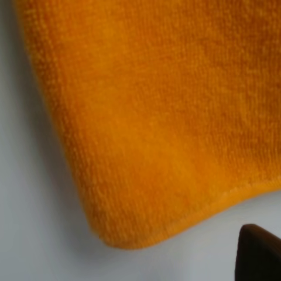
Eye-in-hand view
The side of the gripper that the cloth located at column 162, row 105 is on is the right.
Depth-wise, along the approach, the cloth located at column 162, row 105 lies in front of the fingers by 1.6 cm.
